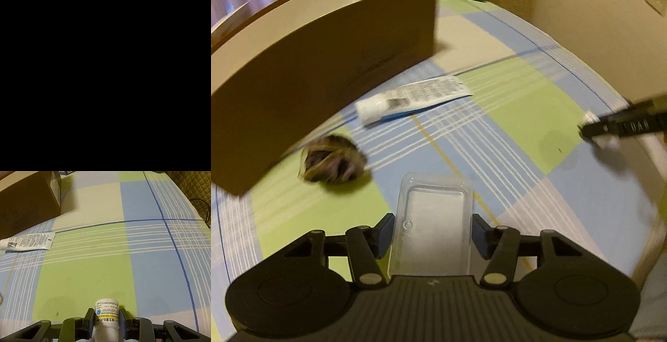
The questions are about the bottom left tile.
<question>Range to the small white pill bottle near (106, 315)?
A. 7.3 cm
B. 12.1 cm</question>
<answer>B. 12.1 cm</answer>
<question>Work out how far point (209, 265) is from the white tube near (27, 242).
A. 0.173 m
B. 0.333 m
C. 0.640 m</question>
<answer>B. 0.333 m</answer>
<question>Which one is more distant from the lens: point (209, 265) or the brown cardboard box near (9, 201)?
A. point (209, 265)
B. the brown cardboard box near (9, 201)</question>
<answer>B. the brown cardboard box near (9, 201)</answer>
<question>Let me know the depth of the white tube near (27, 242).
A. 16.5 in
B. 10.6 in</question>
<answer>B. 10.6 in</answer>
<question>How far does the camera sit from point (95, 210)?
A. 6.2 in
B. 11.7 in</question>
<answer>B. 11.7 in</answer>
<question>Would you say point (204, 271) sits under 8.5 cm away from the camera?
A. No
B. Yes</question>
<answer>A. No</answer>
